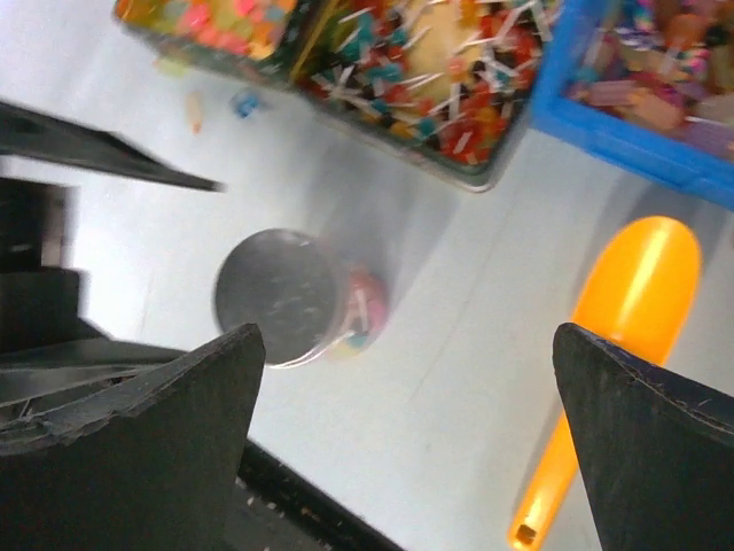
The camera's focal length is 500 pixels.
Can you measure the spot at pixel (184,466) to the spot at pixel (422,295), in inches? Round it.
About 11 in apart.

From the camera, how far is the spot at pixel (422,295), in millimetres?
373 mm from the camera.

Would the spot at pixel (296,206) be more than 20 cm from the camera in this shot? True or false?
True.

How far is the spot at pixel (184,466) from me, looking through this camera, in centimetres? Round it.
The spot at pixel (184,466) sits about 10 cm away.

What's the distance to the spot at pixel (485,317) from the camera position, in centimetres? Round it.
Around 36 cm.

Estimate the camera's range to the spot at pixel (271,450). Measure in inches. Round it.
The camera is 16 in from the spot at pixel (271,450).

